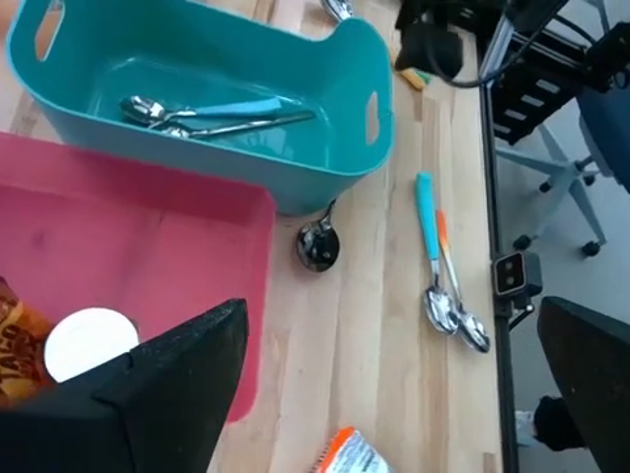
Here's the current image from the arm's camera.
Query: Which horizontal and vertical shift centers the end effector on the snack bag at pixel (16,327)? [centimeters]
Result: To point right at the snack bag at pixel (16,327), I need to shift 20.5 cm to the left and 7.3 cm down.
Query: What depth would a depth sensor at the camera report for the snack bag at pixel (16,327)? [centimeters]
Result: The snack bag at pixel (16,327) lies at roughly 24.0 cm from the camera.
